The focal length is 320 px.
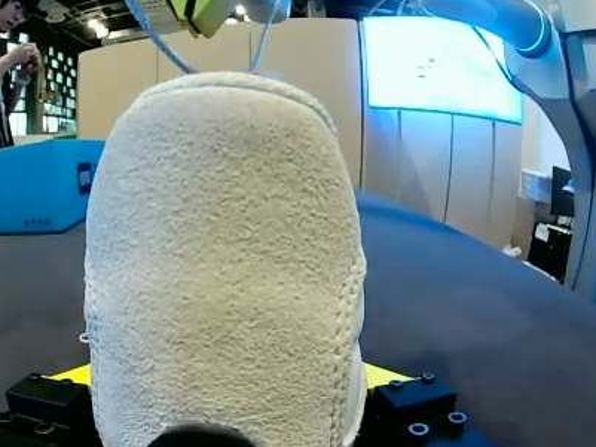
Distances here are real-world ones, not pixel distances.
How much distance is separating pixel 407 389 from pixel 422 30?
2175 millimetres

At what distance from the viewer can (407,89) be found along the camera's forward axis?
5.973 feet

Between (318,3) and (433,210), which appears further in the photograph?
(318,3)

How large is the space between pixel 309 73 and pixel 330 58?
0.654ft

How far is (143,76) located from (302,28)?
4.232 feet

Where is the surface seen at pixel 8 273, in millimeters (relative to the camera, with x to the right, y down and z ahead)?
(-288, 48, 213)

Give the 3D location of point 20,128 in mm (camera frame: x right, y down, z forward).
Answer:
(-5700, -2202, 4486)

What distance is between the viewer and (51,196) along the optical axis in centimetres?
34.9

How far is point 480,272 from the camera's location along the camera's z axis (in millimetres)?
315

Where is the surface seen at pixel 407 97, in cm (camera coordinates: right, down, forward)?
(73.7, -80.3, 183.1)

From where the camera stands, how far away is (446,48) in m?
1.58

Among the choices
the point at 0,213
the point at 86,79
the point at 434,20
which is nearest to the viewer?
the point at 0,213

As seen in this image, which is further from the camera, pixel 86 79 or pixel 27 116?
pixel 27 116

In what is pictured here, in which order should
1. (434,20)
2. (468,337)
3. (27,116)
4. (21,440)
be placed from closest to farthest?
(21,440)
(468,337)
(434,20)
(27,116)

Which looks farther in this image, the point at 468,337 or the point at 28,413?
the point at 468,337

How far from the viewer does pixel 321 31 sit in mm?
2022

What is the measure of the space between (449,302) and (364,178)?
2.17m

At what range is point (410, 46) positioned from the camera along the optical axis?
5.631 feet

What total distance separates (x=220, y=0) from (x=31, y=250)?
1.194 ft

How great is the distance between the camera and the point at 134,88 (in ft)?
6.91

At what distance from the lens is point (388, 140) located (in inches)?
88.76

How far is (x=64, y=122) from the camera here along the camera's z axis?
5192 millimetres

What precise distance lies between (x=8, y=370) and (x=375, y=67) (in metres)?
2.24
